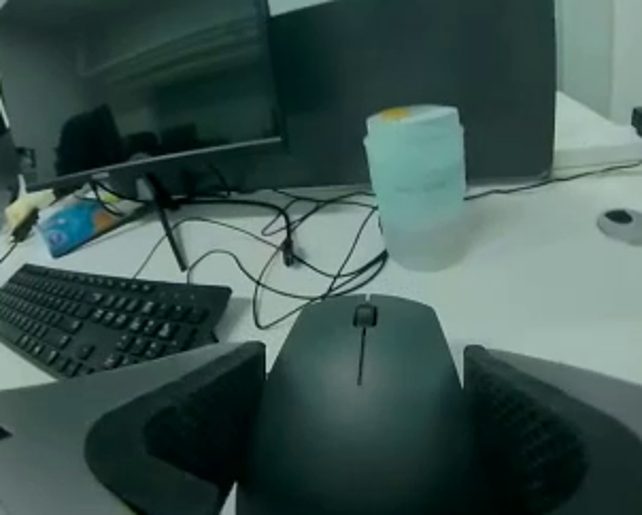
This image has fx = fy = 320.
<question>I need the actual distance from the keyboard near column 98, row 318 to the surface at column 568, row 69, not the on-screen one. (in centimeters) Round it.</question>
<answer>approx. 272 cm</answer>
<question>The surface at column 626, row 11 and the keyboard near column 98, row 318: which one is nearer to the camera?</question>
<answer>the keyboard near column 98, row 318</answer>
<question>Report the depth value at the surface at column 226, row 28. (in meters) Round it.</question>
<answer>approx. 0.30 m</answer>
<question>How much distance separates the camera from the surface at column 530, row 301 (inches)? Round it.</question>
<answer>approx. 9 in</answer>
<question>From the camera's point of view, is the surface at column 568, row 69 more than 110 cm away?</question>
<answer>yes</answer>
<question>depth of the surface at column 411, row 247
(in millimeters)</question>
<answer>approx. 294 mm</answer>
